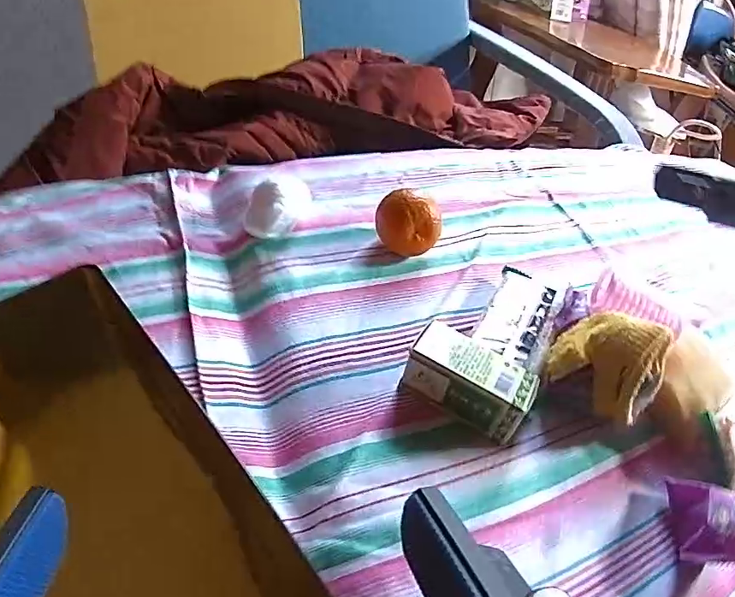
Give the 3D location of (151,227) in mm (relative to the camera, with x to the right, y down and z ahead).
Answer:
(-166, -59, 385)

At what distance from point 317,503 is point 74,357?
0.173 meters

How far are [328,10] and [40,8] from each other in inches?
20.53

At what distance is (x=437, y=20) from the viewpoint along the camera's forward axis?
3.210ft

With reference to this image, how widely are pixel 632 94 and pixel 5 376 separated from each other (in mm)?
1341

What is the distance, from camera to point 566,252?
437 mm

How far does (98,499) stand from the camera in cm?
22.3

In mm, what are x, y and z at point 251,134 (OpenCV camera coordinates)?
(-117, -178, 537)

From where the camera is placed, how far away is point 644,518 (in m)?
0.256

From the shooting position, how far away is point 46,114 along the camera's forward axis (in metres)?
0.779

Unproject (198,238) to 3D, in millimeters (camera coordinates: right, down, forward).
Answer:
(-128, -48, 388)

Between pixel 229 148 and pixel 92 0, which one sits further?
pixel 92 0

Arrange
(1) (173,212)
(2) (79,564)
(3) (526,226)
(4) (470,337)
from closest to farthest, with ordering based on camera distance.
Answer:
(2) (79,564), (4) (470,337), (1) (173,212), (3) (526,226)

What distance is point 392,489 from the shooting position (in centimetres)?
25.1

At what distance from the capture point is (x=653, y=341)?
0.883ft

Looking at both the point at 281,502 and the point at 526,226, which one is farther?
the point at 526,226

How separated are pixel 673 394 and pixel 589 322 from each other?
76mm

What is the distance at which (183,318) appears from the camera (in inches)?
12.55

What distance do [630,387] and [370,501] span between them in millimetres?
161

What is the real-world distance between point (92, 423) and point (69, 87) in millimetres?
779

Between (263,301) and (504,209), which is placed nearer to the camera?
(263,301)

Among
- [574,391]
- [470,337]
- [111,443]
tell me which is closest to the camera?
[111,443]

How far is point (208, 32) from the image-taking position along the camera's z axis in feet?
2.705
